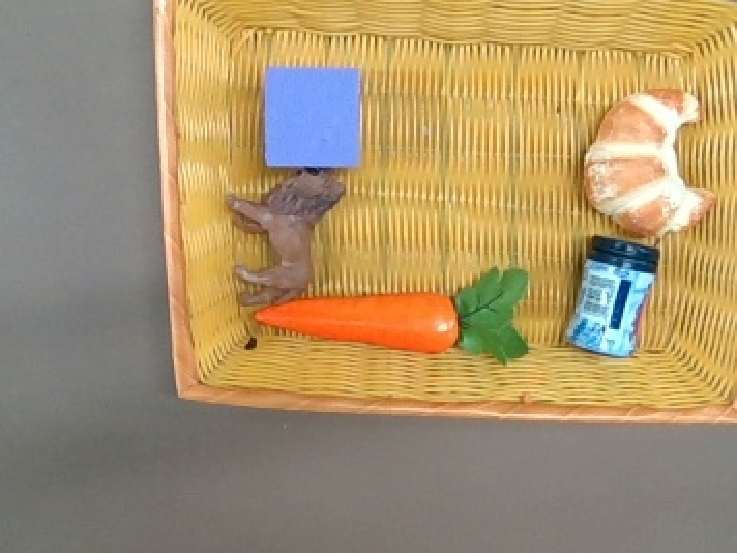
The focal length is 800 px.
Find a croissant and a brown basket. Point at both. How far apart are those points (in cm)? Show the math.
Croissant: pixel (636, 187), depth ≈ 52.4 cm
Brown basket: pixel (493, 67), depth ≈ 55.4 cm
Offset across the image ≈ 12.5 cm
Depth offset = 55.4 - 52.4 = 3.0 cm
Distance = √(offset across the image² + depth offset²) = √(12.5² + 3.0²) = 12.9 cm
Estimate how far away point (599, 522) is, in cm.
61.8
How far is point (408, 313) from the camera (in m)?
0.557
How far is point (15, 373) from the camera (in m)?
0.602
